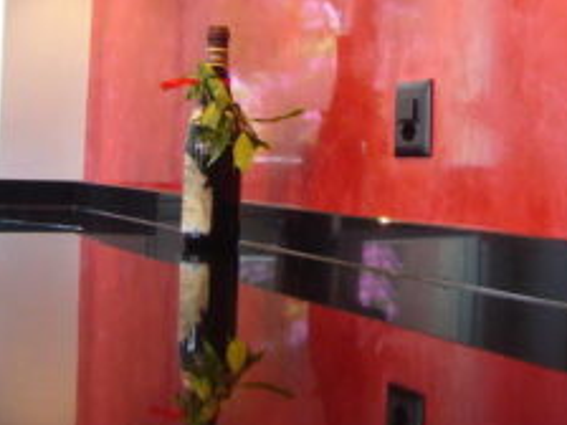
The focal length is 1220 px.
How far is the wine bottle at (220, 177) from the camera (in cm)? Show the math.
Endpoints: (220, 25), (208, 247)
Actual size ≈ 31.7 cm
Size in pixels = √((220 - 208)² + (247 - 25)²) = 222 px
Distance from the camera = focal length · actual size / size in pixels = 1220 · 31.7 / 222 = 174.2 cm
